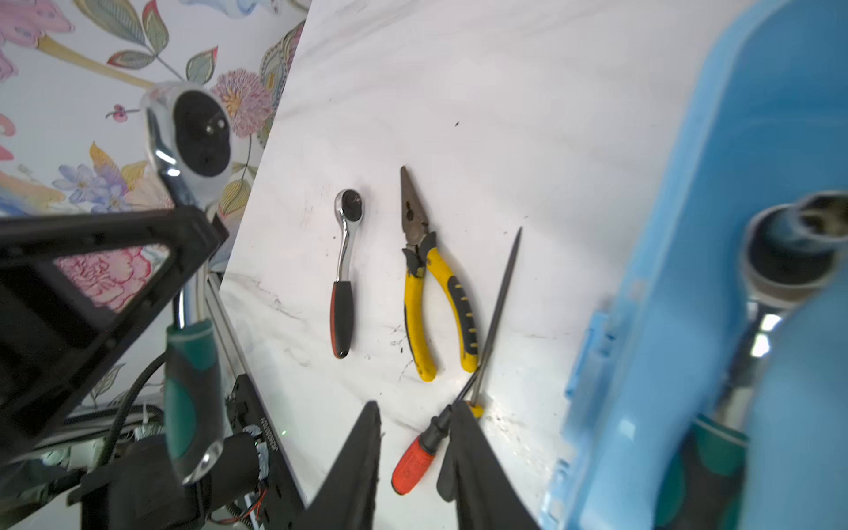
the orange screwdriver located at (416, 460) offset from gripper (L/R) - 0.5cm to the right
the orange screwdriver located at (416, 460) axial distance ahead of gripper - 6.5cm
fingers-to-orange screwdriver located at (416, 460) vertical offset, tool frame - 13.3cm down
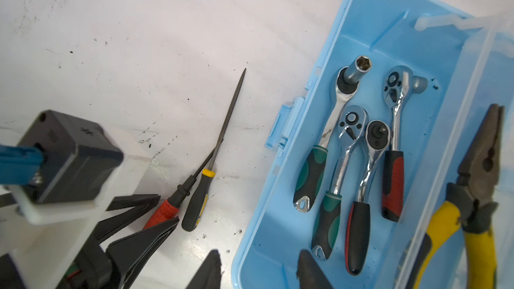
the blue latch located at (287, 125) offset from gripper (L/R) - 2.5cm to the right
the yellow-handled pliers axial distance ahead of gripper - 4.4cm
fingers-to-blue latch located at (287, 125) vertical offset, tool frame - 3.0cm up
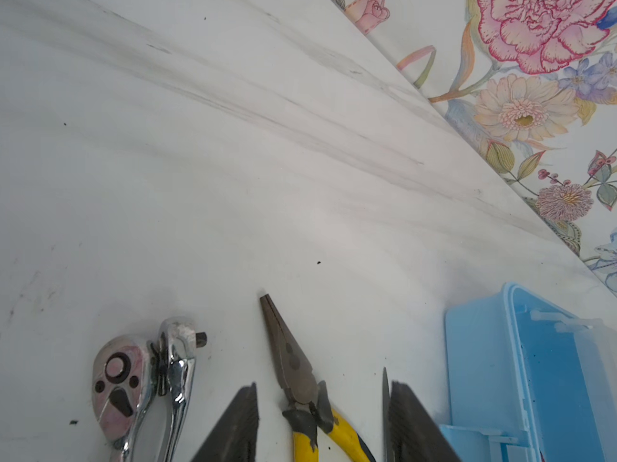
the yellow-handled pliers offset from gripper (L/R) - 0.9cm to the left
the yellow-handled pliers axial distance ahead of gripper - 6.7cm
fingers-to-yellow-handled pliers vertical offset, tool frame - 10.1cm down
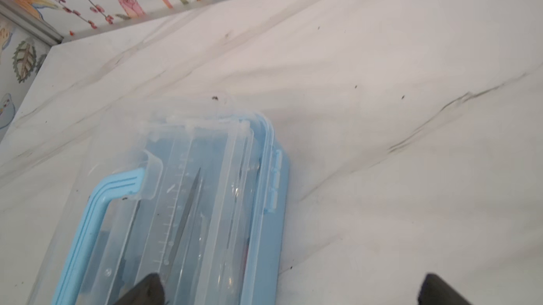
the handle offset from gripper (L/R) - 12.2cm to the left
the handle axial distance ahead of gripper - 10.0cm
